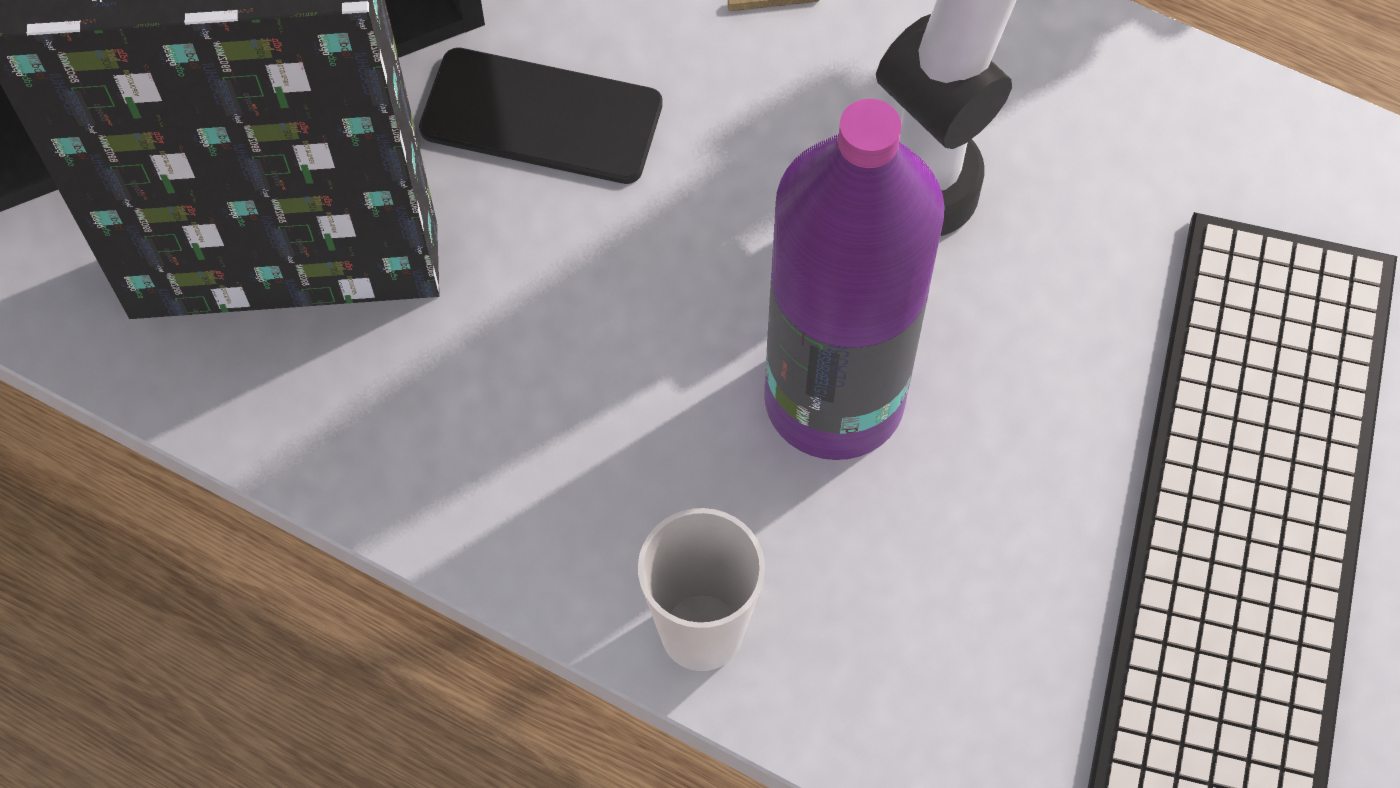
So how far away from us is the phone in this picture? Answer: 1.38 meters.
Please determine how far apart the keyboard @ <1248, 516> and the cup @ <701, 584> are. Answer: 0.33 meters.
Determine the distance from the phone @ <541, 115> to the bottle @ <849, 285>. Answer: 0.37 meters.
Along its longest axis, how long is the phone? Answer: 0.15 meters.
